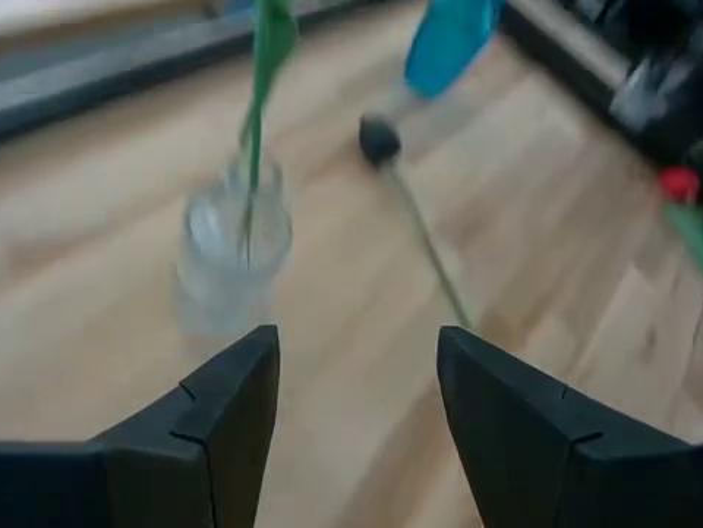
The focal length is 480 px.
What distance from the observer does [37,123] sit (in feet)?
1.072

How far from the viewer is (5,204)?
0.953 ft

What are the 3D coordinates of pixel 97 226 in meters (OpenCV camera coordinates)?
(-0.171, -0.025, 0.308)

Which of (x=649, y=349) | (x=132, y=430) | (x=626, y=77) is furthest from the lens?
(x=626, y=77)

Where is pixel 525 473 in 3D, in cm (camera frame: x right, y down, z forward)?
(2.6, 3.2, 7.3)

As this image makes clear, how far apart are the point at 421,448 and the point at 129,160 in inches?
11.51

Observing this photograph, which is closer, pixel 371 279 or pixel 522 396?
pixel 522 396

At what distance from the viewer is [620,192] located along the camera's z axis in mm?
574

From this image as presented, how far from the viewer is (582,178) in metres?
0.558

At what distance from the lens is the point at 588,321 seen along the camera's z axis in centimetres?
44.4

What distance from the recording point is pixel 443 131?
504mm

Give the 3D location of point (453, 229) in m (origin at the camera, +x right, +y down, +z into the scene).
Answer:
(0.091, -0.031, 0.436)

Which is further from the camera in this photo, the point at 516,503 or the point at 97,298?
the point at 97,298

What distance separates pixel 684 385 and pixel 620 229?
172mm

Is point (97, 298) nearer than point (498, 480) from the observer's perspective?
No

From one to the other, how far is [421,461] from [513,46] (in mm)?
573

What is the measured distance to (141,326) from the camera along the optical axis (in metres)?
0.288

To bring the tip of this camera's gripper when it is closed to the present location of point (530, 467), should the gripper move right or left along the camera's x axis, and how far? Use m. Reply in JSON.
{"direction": "right", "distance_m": 0.024}

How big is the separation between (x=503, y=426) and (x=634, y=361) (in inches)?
17.08

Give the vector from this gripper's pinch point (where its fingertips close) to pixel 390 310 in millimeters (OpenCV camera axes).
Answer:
(26, 15, 256)

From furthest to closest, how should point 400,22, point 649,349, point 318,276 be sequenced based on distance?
point 400,22, point 649,349, point 318,276

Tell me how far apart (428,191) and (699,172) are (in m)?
0.412

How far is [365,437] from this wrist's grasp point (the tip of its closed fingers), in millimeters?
220

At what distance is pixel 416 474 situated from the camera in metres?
0.310

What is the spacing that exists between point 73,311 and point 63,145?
13.0cm

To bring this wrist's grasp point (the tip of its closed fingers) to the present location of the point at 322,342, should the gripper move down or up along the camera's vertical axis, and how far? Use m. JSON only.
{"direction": "down", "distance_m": 0.035}

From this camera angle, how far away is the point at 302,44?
19.19 inches
